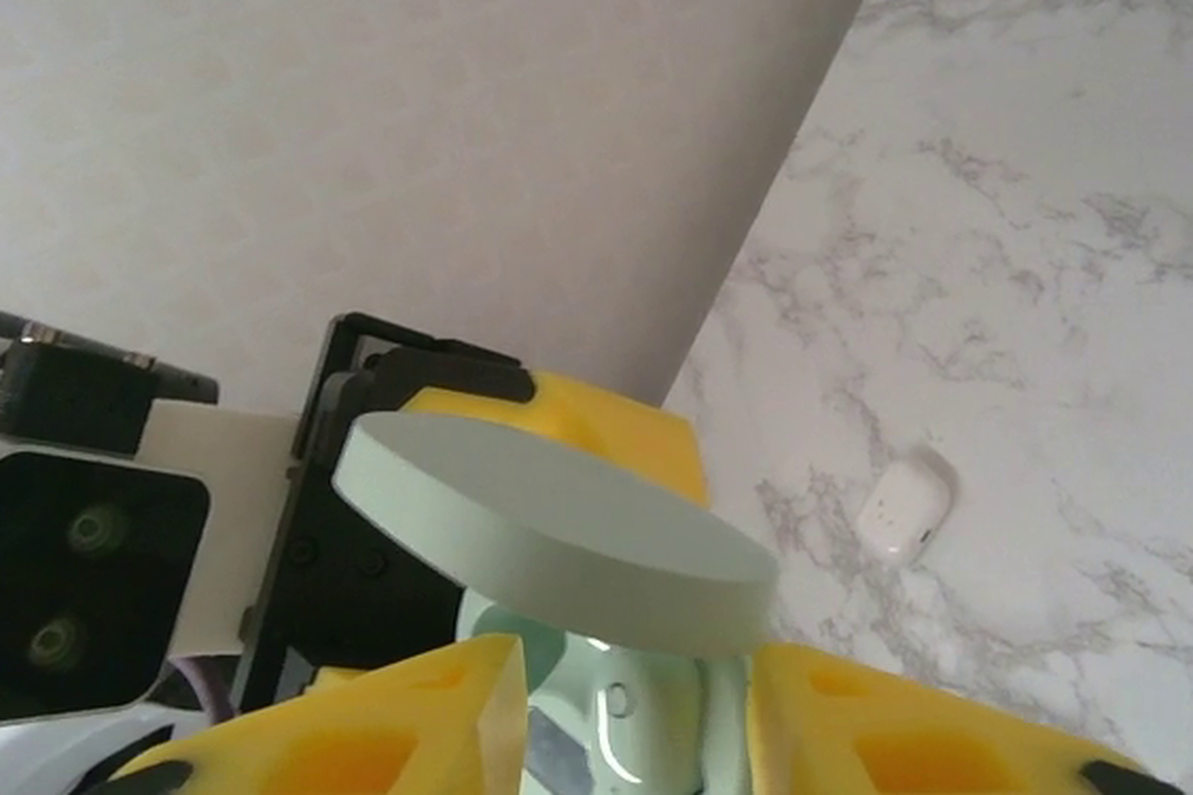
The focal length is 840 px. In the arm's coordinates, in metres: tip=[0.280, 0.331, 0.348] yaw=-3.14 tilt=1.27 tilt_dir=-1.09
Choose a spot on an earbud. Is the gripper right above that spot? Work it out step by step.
Earbud: pixel (649, 694)
Spot straight below the gripper: (687, 681)
Offset right in the picture ≈ -0.004 m
Offset up in the picture ≈ -0.001 m
Picture right, in the arm's axes = (cos(yaw), sin(yaw)) = (cos(-3.14), sin(-3.14)) = (-1.000, -0.002)
Picture up, in the arm's axes = (-sin(yaw), cos(yaw)) = (0.002, -1.000)
Move = offset right · picture right + offset up · picture up = -0.004 · (-1.000, -0.002) + (-0.001) · (0.002, -1.000) = (0.004, 0.001) m
Goal = tip + move = (0.280, 0.331) + (0.004, 0.001) = (0.284, 0.332) m
Length of the move = √(0.004² + 0.001²) = 0.004 m
Lined up (within 0.02 m)? 0.004 < 0.02, so yes
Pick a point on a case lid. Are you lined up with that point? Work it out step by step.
Case lid: pixel (579, 545)
Spot straight below the gripper: (687, 681)
Offset right in the picture ≈ 0.018 m, ignoring height (the point only appears left of the landing spot because of the viewpoint)
Offset up in the picture ≈ 0.006 m
Picture right, in the arm's axes = (cos(yaw), sin(yaw)) = (cos(-3.14), sin(-3.14)) = (-1.000, -0.002)
Picture up, in the arm's axes = (-sin(yaw), cos(yaw)) = (0.002, -1.000)
Move = offset right · picture right + offset up · picture up = 0.018 · (-1.000, -0.002) + 0.006 · (0.002, -1.000) = (-0.018, -0.006) m
Goal = tip + move = (0.280, 0.331) + (-0.018, -0.006) = (0.262, 0.325) m
Length of the move = √((-0.018)² + (-0.006)²) = 0.019 m
Lined up (within 0.02 m)? 0.019 < 0.02, so yes
